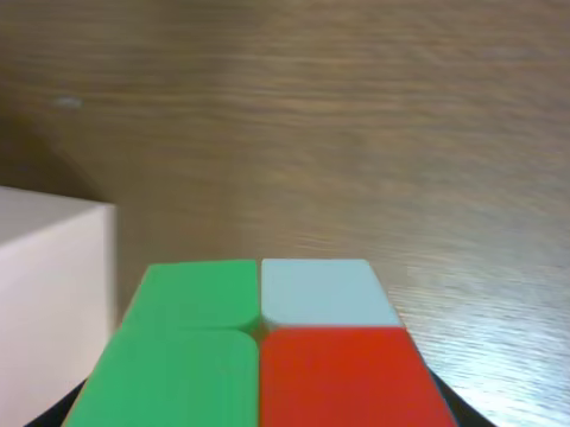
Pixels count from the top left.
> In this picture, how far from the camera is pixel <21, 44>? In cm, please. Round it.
22 cm
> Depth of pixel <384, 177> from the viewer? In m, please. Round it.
0.20 m
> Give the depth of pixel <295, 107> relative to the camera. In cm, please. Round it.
20 cm
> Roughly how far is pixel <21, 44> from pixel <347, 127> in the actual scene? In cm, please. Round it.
20 cm
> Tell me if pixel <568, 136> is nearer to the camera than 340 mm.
yes
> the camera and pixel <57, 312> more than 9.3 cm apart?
yes
